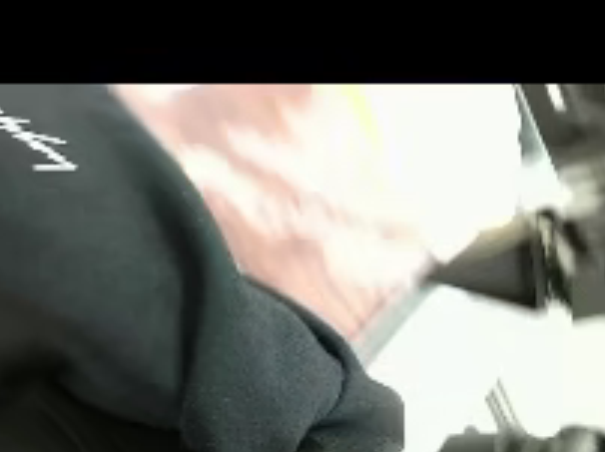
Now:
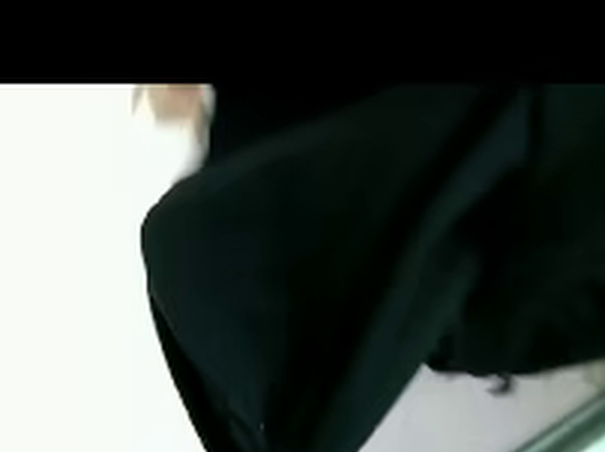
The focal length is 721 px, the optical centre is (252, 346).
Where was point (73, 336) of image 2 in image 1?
out of view
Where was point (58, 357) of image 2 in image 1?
out of view
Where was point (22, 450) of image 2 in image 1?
out of view
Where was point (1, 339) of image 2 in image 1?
out of view
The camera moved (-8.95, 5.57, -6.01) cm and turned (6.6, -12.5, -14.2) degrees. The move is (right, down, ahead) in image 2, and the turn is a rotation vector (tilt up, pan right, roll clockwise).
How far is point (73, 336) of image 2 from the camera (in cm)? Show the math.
In image 1: out of view, so can't triangulate
Estimated depth ~ 42.1 cm
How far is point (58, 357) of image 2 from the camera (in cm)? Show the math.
In image 1: out of view, so can't triangulate
Estimated depth ~ 41.6 cm
